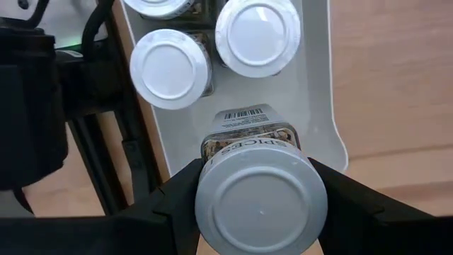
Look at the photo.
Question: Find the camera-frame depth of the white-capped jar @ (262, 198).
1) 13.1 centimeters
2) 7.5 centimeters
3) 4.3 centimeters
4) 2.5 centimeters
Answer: 2

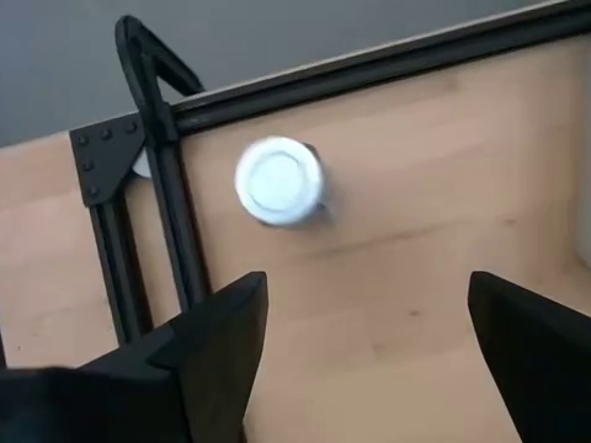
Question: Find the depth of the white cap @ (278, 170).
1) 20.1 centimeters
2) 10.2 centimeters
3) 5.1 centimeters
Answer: 1

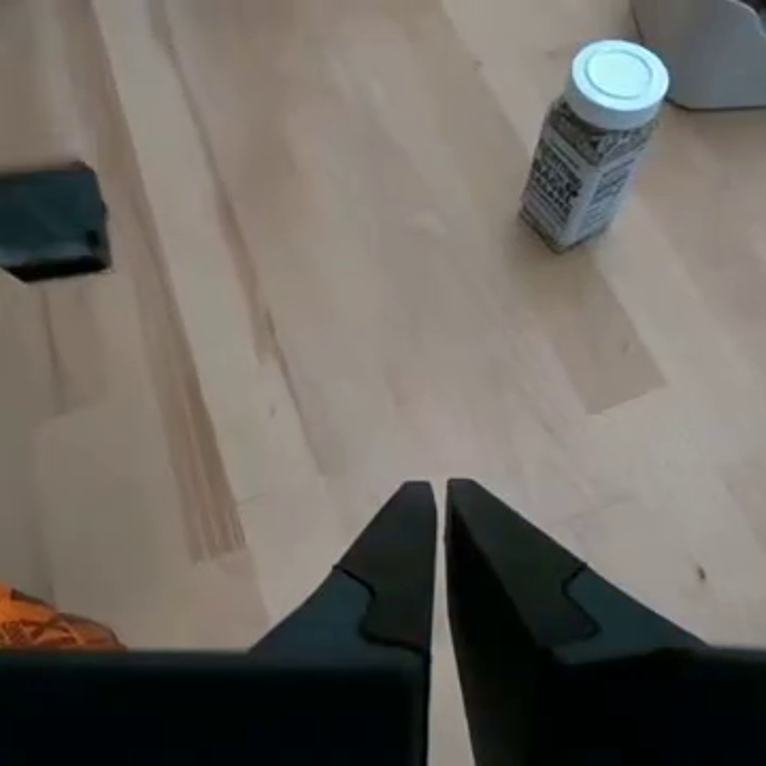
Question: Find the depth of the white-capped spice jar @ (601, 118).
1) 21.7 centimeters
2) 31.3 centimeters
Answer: 2

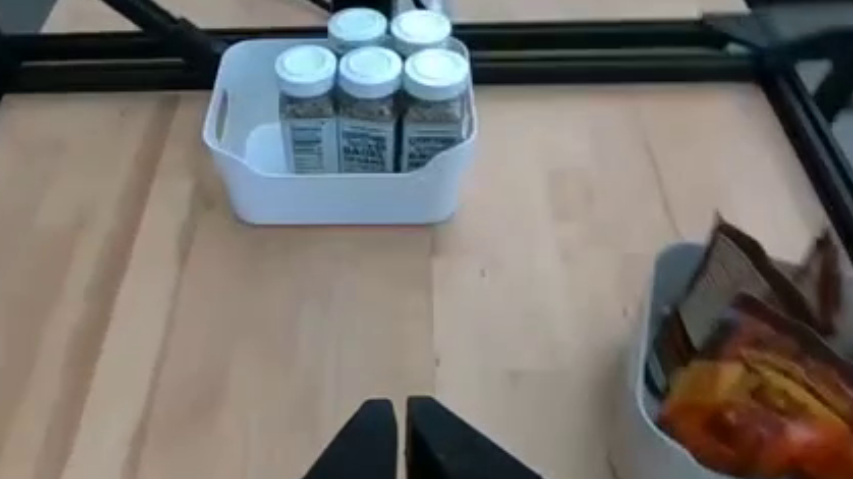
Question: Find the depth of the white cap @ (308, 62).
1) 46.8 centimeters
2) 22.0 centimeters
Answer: 1

